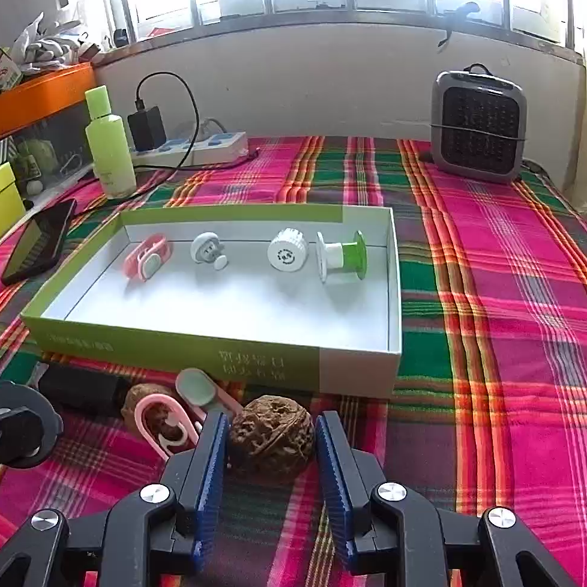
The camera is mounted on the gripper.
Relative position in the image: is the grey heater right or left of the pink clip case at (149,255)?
right
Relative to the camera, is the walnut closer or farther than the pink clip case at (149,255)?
closer
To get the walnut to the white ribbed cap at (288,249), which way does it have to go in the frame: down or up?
up
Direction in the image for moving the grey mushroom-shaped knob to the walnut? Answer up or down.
down
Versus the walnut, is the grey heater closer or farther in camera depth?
farther
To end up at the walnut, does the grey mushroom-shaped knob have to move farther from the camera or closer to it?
closer
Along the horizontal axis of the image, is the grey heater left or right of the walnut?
right
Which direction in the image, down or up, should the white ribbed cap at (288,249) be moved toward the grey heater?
up
